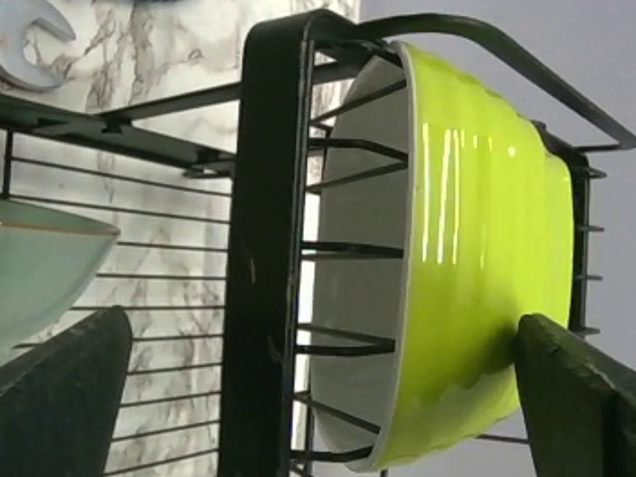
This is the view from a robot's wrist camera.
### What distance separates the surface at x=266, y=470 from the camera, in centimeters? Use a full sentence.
The surface at x=266, y=470 lies at roughly 14.4 cm from the camera.

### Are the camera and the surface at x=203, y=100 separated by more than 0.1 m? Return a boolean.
True

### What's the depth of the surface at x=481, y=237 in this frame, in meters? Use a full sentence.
Relative to the camera, the surface at x=481, y=237 sits at a depth of 0.142 m.

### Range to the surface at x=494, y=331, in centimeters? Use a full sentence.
From the viewpoint of this photo, the surface at x=494, y=331 is 14.4 cm away.

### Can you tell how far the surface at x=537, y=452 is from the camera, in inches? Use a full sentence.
The distance between the lens and the surface at x=537, y=452 is 5.1 in.

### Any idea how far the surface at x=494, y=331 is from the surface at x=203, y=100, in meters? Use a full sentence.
The straight-line distance between the surface at x=494, y=331 and the surface at x=203, y=100 is 0.147 m.

